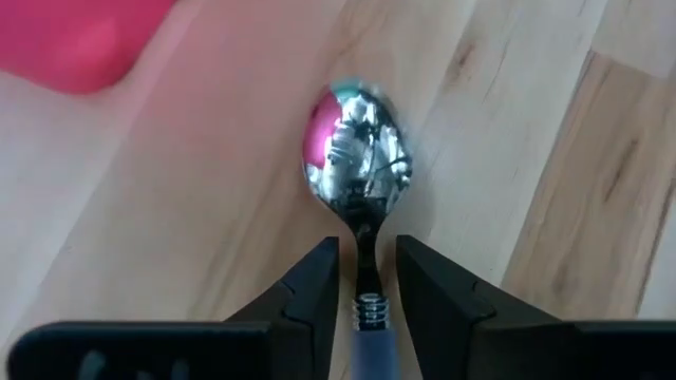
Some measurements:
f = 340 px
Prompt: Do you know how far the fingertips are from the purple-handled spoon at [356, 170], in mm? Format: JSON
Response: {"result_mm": 29}

